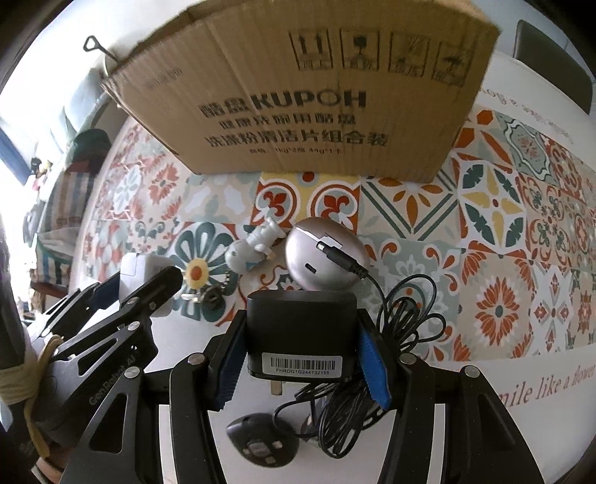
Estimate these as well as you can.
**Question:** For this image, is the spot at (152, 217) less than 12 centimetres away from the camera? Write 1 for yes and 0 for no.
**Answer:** 0

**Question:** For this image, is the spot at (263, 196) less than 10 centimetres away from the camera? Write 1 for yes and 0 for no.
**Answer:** 0

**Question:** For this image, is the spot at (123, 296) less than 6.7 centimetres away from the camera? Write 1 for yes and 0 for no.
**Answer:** 0

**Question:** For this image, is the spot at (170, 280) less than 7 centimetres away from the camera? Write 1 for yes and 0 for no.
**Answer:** 0

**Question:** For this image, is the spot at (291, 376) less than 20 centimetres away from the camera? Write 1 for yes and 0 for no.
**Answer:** 1

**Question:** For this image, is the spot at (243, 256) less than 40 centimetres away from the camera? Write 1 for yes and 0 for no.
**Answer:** 1

